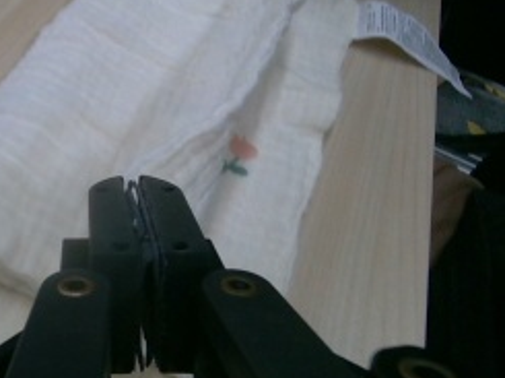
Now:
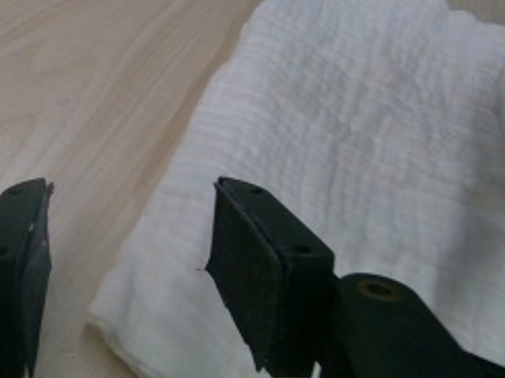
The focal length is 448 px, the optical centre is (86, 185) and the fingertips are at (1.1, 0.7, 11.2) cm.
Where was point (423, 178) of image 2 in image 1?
[231, 87]
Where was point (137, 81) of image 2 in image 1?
[0, 36]
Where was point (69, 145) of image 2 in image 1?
out of view
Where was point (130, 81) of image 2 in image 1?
out of view
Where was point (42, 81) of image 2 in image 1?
out of view
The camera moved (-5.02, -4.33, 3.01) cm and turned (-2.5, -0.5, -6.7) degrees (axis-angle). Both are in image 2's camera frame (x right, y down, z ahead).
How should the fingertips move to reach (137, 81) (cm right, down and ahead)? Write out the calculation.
Match in image 1: (0, 36)
Lens distortion: small
Without the rotation = (0, 36) rotated by (2.5, 0.5, 6.7) degrees = (22, 5)
Parallax in x = 22 − 137 = -115 px
Pixels from centre = 22 − 86 = -64 px
Depth = (focal length × move right − pixels from centre × move ahead) ÷ parallax = (448 × (-5.02) − (-64) × 3.01) ÷ (-115) = (-2248.96 − (-192.64)) ÷ (-115) = -2056.32 ÷ (-115) = 17.9 cm
Right of the camera = (x − centre x) × depth ÷ focal length = (137 − 86) × 17.9 ÷ 448 = 2.0 cm
Down from the camera = (y − centre y) × depth ÷ focal length = (81 − 185) × 17.9 ÷ 448 = -4.2 cm
Offset = (right, down, depth) − fingertips = (2.0, -4.2, 17.9) − (1.1, 0.7, 11.2) = (0.9, -4.9, 6.7) cm
Would the fingertips close on that exact spot? no
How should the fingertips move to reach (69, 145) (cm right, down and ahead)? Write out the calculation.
Match in image 1: out of view, so can't triangulate
Depth by eye ≈ 16.4 cm
Right of the camera = (x − centre x) × depth ÷ focal length = (69 − 86) × 16.4 ÷ 448 = -0.6 cm
Down from the camera = (y − centre y) × depth ÷ focal length = (145 − 185) × 16.4 ÷ 448 = -1.5 cm
Offset = (right, down, depth) − fingertips = (-0.6, -1.5, 16.4) − (1.1, 0.7, 11.2) = (-1.7, -2.2, 5.2) cm
Would the fingertips close on that exact spot? no
